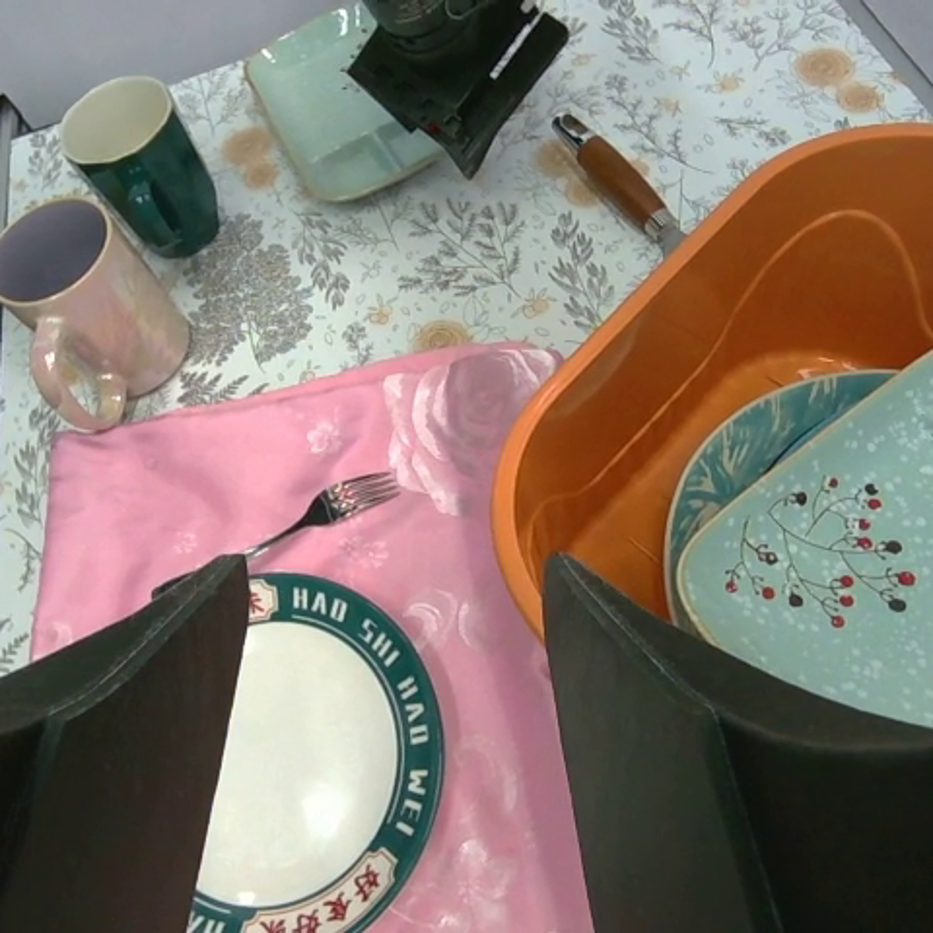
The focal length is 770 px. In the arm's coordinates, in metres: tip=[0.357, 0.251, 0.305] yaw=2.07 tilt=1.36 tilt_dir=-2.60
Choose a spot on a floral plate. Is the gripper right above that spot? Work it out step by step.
Floral plate: at (860, 578)
Spot straight below the gripper: (498, 761)
Gap right in the picture ≈ 0.154 m
Gap up in the picture ≈ 0.053 m
Picture right, in the arm's axes = (cos(yaw), sin(yaw)) = (cos(2.07), sin(2.07)) = (-0.479, 0.878)
Picture up, in the arm's axes = (-sin(yaw), cos(yaw)) = (-0.878, -0.479)
Move = gap right · picture right + gap up · picture up = 0.154 · (-0.479, 0.878) + 0.053 · (-0.878, -0.479) = (-0.120, 0.110) m
Target = tip + move = (0.357, 0.251) + (-0.120, 0.110) = (0.237, 0.361) m
Distance to move = √((-0.120)² + 0.110²) = 0.163 m
Lined up (within 0.02 m)? 0.163 ≥ 0.02, so no
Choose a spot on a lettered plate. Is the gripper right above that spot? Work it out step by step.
Lettered plate: at (325, 807)
Spot straight below the gripper: (498, 761)
Gap right in the picture ≈ -0.092 m
Gap up in the picture ≈ -0.022 m
Picture right, in the arm's axes = (cos(yaw), sin(yaw)) = (cos(2.07), sin(2.07)) = (-0.479, 0.878)
Picture up, in the arm's axes = (-sin(yaw), cos(yaw)) = (-0.878, -0.479)
Move = gap right · picture right + gap up · picture up = -0.092 · (-0.479, 0.878) + (-0.022) · (-0.878, -0.479) = (0.063, -0.070) m
Target = tip + move = (0.357, 0.251) + (0.063, -0.070) = (0.420, 0.181) m
Distance to move = √(0.063² + (-0.070)²) = 0.094 m
Lined up (within 0.02 m)? 0.094 ≥ 0.02, so no
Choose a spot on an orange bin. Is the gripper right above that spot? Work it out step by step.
Orange bin: at (869, 243)
Spot straight below the gripper: (498, 761)
Gap right in the picture ≈ 0.194 m
Gap up in the picture ≈ 0.212 m
Picture right, in the arm's axes = (cos(yaw), sin(yaw)) = (cos(2.07), sin(2.07)) = (-0.479, 0.878)
Picture up, in the arm's axes = (-sin(yaw), cos(yaw)) = (-0.878, -0.479)
Move = gap right · picture right + gap up · picture up = 0.194 · (-0.479, 0.878) + 0.212 · (-0.878, -0.479) = (-0.279, 0.069) m
Target = tip + move = (0.357, 0.251) + (-0.279, 0.069) = (0.078, 0.320) m
Distance to move = √((-0.279)² + 0.069²) = 0.287 m
Lined up (within 0.02 m)? 0.287 ≥ 0.02, so no
